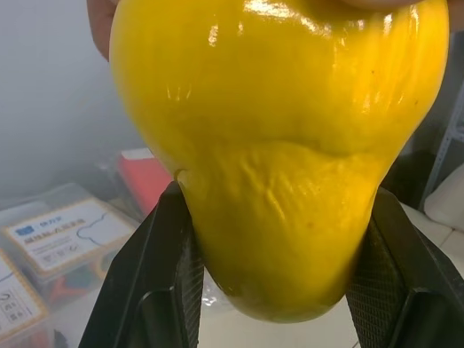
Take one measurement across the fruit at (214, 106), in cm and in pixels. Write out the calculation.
Real size ≈ 5.4 cm
Edge pixels: (112, 71), (389, 168)
Size in the image = √((389 − 112)² + (168 − 71)²) = 293 px
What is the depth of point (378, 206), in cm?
7.3
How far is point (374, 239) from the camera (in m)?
0.067
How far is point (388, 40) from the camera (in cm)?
5.5
